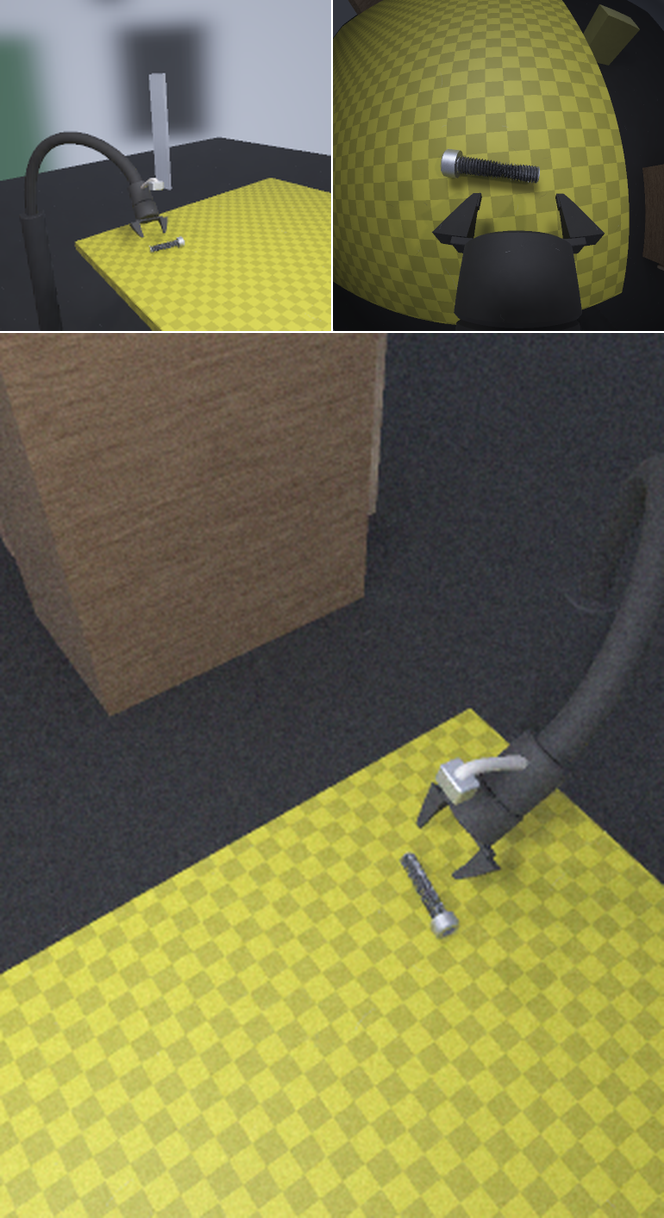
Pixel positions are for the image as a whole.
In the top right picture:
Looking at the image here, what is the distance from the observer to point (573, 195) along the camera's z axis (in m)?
0.18

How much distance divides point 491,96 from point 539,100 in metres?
0.07

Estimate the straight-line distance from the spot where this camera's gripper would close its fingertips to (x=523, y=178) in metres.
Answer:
0.03

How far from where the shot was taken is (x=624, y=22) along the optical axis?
0.57 meters

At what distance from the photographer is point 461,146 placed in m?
0.19

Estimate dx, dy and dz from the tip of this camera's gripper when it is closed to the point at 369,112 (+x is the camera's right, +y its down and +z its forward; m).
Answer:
(-0.246, -0.116, 0.068)

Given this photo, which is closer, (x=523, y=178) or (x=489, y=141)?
(x=523, y=178)

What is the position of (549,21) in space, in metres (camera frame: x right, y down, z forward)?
(0.091, -0.302, 0.225)

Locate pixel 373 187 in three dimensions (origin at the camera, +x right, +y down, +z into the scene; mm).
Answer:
(-192, 32, 191)

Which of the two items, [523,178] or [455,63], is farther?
[455,63]

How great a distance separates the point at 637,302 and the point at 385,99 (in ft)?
8.09

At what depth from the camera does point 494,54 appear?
212 mm

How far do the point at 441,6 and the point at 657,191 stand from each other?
5.451ft

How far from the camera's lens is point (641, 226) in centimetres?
93.8

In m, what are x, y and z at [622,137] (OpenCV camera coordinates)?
(1.031, -0.242, 1.045)

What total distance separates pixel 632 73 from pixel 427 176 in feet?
6.98

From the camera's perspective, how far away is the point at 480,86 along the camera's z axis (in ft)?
0.67

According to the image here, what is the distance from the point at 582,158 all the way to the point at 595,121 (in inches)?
2.51

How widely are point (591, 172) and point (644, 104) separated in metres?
1.79

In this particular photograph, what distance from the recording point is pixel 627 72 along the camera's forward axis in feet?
3.74

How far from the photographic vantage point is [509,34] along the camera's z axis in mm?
219

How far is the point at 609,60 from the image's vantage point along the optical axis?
41.56 inches
